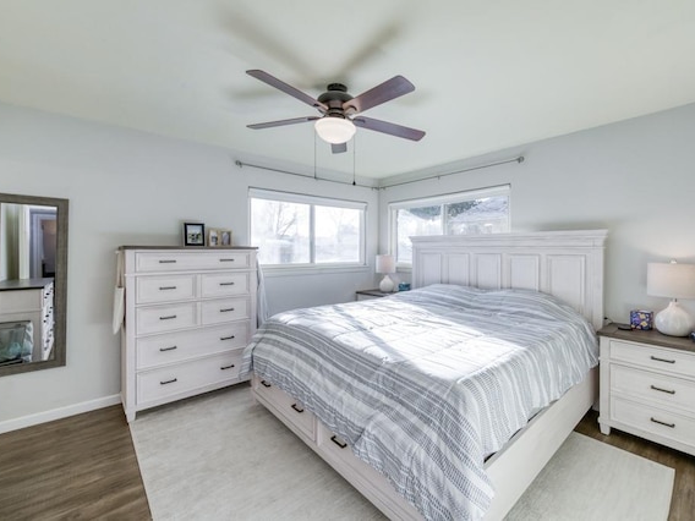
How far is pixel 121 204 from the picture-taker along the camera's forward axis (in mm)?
3002

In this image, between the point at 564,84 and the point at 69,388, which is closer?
the point at 564,84

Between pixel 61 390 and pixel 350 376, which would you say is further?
pixel 61 390

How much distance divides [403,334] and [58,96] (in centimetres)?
312

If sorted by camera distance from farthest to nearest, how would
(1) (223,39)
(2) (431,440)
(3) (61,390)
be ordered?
1. (3) (61,390)
2. (1) (223,39)
3. (2) (431,440)

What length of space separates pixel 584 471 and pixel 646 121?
9.04 feet

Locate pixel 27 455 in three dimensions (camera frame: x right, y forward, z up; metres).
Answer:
(-2.22, 2.24, -1.36)

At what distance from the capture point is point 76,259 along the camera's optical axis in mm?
2818

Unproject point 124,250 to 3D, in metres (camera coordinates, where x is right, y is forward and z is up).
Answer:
(-1.84, 2.64, 0.09)

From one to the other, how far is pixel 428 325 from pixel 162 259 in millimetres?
2346

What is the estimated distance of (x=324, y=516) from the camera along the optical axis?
1691 mm

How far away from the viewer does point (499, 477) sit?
147cm

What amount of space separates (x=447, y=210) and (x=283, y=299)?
250 centimetres

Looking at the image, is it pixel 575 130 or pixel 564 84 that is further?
pixel 575 130

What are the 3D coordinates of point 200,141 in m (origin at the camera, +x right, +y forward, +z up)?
(-1.55, 3.36, 1.26)

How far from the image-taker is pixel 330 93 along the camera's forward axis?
78.6 inches

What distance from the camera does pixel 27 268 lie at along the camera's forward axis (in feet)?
8.56

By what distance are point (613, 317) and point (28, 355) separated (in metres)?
5.01

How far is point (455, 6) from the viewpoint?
1473mm

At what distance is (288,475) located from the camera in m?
2.01

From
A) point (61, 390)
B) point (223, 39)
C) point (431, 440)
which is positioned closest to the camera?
point (431, 440)

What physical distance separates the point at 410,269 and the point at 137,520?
12.7 feet

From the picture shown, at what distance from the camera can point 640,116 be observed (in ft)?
8.49
